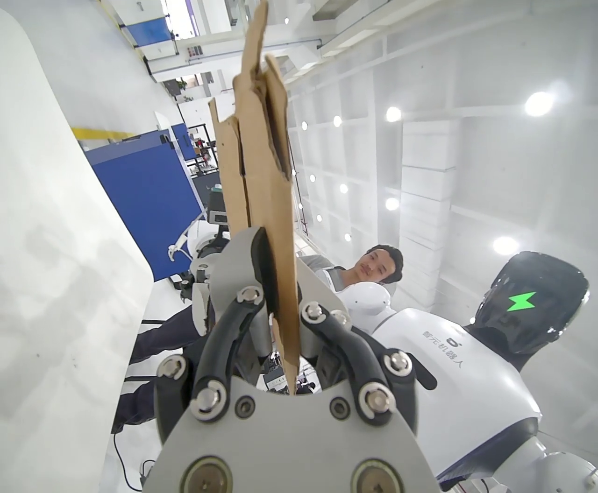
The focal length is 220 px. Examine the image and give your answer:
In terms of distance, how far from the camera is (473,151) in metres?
4.516

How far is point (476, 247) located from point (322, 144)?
5.009m

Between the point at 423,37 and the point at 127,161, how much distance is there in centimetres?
588.6

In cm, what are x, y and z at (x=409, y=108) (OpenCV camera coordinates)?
(275.3, -334.4, 503.3)

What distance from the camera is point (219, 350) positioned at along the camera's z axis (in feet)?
0.221

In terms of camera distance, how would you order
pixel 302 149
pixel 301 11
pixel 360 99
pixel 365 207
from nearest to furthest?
pixel 301 11
pixel 360 99
pixel 365 207
pixel 302 149

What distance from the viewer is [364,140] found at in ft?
19.253

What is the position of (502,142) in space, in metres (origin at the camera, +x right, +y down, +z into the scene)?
(4.001, -2.062, 3.930)

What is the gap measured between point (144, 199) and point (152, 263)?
1.085 feet

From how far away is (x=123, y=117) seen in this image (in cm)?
274.5

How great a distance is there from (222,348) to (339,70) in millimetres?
7297

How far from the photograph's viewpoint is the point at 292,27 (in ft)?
15.194

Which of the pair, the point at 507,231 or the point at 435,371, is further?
the point at 507,231

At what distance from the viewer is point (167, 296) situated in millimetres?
2351

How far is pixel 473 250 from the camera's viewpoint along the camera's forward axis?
5.201m

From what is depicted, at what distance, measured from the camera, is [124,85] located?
3.210 meters

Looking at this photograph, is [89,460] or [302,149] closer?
[89,460]

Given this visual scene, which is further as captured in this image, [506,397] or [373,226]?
[373,226]

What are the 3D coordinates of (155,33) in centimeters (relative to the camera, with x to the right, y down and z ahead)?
(-291.0, -469.6, 441.2)

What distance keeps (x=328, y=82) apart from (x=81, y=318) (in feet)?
24.330

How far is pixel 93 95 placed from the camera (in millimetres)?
2067

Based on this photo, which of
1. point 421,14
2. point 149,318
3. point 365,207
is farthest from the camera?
point 365,207

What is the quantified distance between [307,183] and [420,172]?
3463 mm
